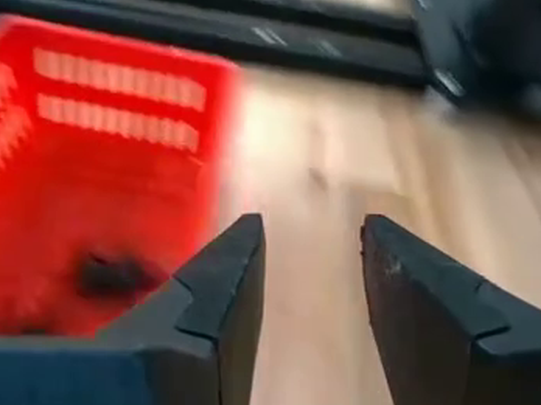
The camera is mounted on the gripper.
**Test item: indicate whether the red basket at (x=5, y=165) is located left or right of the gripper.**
It's left for the red basket at (x=5, y=165).

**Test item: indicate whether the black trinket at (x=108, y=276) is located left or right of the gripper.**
It's left for the black trinket at (x=108, y=276).

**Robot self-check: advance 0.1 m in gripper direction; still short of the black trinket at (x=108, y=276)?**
no

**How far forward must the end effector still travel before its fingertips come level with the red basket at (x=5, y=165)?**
Estimated 4.7 in.

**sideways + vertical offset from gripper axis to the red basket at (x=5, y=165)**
The in-plane displacement from the gripper axis to the red basket at (x=5, y=165) amounts to 5.3 in to the left and 1.1 in down.

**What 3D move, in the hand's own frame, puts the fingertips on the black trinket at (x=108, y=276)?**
Move 3.0 in to the left, 2.4 in down and 3.0 in forward.

